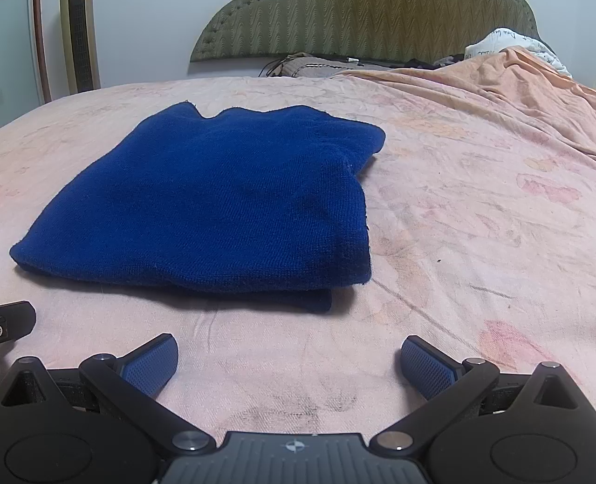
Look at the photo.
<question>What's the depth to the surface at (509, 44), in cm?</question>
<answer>67.1 cm.</answer>
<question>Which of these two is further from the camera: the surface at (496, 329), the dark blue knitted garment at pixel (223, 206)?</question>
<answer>The dark blue knitted garment at pixel (223, 206).</answer>
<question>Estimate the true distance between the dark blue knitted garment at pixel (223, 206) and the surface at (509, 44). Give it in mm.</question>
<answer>911 mm.</answer>
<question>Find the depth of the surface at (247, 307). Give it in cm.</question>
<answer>16.7 cm.</answer>
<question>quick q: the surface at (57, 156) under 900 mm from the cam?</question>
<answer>Yep.</answer>
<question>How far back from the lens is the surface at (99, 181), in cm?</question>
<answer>21.2 cm.</answer>
